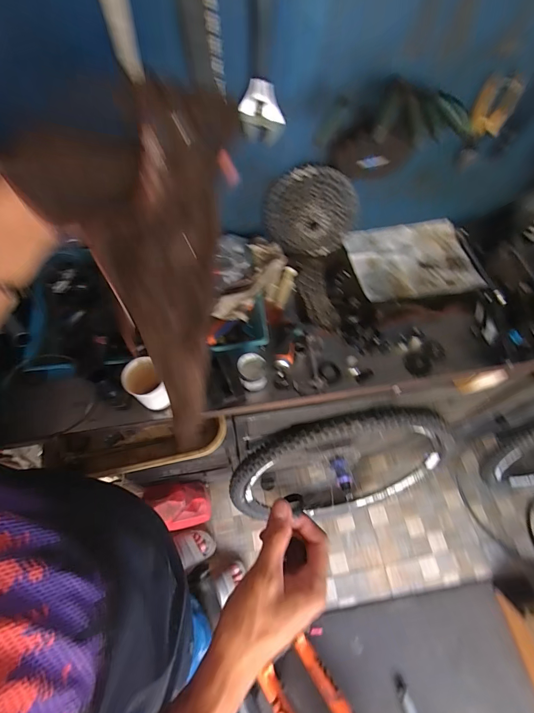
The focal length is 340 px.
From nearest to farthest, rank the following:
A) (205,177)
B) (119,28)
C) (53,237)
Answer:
(205,177) → (53,237) → (119,28)

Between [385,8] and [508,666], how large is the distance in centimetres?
186.7

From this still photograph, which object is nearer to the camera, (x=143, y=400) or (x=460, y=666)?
(x=143, y=400)

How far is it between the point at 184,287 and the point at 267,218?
542 mm

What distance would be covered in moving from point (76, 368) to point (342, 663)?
1.280m

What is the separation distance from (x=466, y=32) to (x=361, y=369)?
56.6cm

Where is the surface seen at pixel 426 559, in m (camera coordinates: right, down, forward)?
(0.610, 0.780, 1.296)

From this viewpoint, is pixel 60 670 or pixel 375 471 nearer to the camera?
pixel 60 670

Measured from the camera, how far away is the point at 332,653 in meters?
1.151

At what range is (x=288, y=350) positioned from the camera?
0.669m

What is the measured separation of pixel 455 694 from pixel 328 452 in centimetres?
89.5

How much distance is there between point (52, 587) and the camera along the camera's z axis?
0.249 meters

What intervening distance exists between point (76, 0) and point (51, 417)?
0.611 metres

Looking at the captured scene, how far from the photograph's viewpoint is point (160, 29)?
519 millimetres

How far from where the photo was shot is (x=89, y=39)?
0.474 metres

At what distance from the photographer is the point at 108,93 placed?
523 mm

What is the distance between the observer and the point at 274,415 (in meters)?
0.771

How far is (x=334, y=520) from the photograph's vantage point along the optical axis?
1.349 m

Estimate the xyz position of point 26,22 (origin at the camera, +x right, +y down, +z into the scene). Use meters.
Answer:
(-0.331, -0.459, 0.465)

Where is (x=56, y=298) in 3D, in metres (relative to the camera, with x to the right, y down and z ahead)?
(-0.423, -0.117, 0.679)

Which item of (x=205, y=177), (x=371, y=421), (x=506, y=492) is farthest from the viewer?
(x=506, y=492)

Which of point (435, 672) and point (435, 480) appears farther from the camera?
point (435, 480)

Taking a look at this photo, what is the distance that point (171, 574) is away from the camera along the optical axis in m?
0.516
